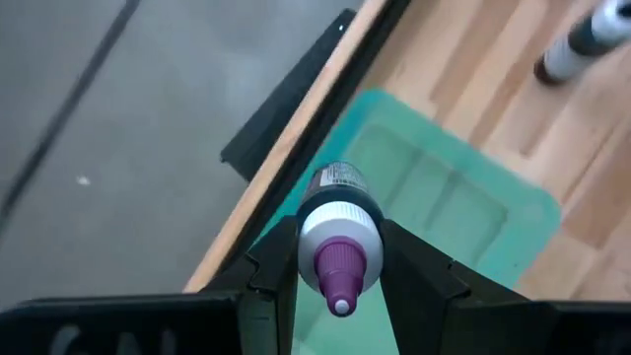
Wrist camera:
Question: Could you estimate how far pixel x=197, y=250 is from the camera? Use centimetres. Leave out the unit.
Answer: 126

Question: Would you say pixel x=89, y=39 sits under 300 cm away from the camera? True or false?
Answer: True

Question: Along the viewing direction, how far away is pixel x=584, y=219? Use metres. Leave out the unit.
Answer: 0.29

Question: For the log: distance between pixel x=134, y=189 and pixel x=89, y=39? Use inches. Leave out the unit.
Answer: 30

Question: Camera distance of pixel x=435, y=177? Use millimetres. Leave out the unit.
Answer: 323

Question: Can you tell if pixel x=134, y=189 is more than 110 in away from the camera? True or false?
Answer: False

